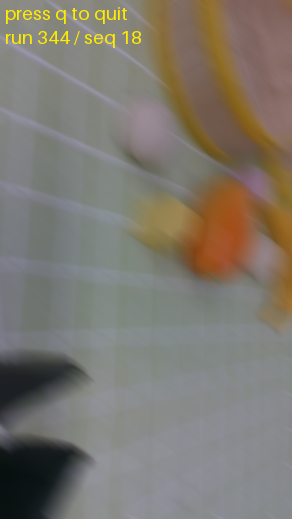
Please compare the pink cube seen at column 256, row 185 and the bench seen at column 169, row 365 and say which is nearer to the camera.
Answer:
The bench.
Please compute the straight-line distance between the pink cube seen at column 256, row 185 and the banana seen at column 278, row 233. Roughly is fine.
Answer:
10 centimetres.
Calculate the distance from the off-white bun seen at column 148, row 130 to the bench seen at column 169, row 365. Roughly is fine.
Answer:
21 centimetres.
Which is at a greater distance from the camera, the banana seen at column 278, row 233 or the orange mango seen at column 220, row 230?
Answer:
The banana.
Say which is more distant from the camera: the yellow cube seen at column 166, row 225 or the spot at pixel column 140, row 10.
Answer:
The spot at pixel column 140, row 10.
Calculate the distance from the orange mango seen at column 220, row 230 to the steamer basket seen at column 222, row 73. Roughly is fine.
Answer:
14 centimetres.
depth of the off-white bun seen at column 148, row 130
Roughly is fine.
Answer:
29 centimetres.
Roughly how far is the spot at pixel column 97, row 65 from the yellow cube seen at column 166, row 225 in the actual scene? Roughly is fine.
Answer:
14 centimetres.
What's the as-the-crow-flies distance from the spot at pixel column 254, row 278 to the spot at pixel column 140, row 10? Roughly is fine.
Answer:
32 centimetres.
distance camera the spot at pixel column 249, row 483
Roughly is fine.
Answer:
43 centimetres.
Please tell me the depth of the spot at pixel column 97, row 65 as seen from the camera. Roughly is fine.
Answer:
30 centimetres.
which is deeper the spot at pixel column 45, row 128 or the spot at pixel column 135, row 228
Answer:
The spot at pixel column 135, row 228.
